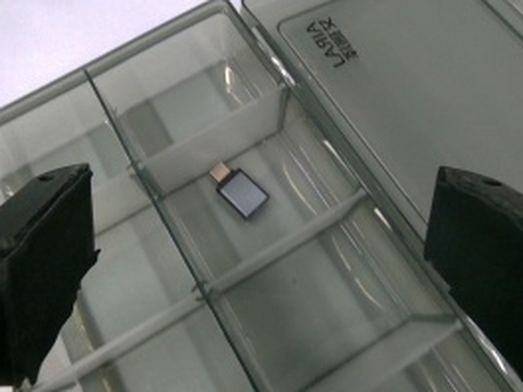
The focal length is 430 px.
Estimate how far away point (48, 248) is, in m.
0.075
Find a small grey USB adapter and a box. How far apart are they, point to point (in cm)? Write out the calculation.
Small grey USB adapter: pixel (240, 189), depth: about 18.3 cm
Box: pixel (395, 66), depth: about 20.2 cm
Difference in the image plane: about 9.3 cm
Depth difference = 20.2 - 18.3 = 1.9 cm
Straight-line distance = sqrt(difference in the image plane^2 + depth difference^2) = sqrt(9.3^2 + 1.9^2) = 9.5 cm
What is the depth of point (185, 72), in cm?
20.4
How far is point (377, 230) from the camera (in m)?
0.179
